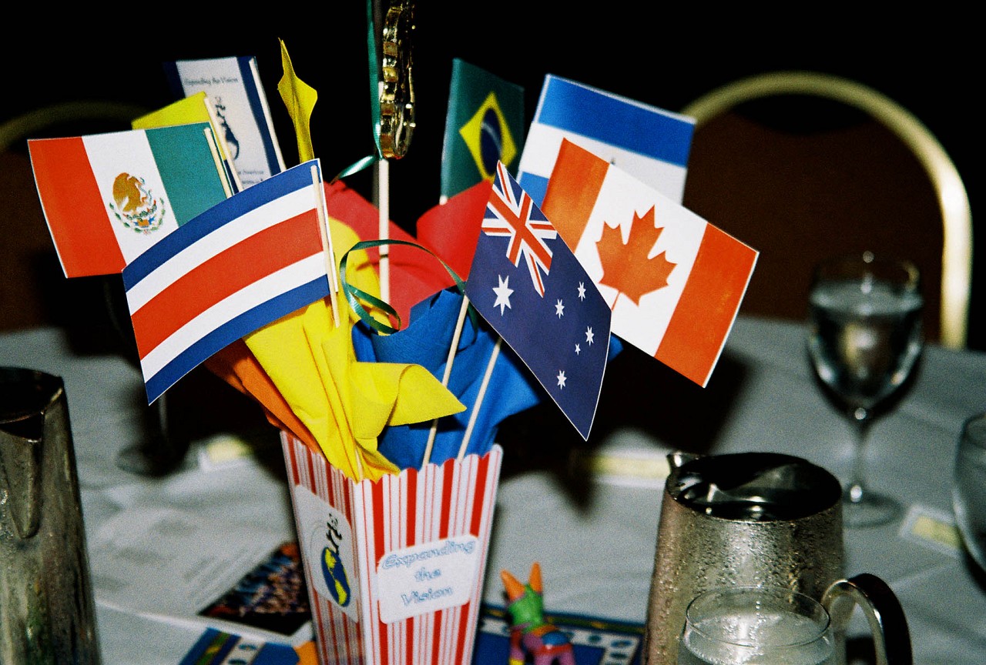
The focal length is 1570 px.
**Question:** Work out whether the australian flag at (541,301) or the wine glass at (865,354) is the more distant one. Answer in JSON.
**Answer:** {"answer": "wine glass"}

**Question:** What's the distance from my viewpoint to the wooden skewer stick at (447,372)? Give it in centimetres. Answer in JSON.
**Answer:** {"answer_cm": 79.9}

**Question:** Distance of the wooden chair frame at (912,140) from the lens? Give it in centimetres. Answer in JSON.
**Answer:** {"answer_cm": 164.7}

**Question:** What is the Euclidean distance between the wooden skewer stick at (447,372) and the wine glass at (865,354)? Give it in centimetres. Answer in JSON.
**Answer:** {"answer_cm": 40.9}

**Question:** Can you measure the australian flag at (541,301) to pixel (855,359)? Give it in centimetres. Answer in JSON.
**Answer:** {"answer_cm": 38.7}

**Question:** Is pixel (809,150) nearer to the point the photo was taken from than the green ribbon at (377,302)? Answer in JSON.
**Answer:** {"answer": false}

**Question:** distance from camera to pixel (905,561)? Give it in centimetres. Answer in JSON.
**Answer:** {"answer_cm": 99.4}

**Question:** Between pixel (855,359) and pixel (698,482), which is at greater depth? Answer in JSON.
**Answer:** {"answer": "pixel (855,359)"}

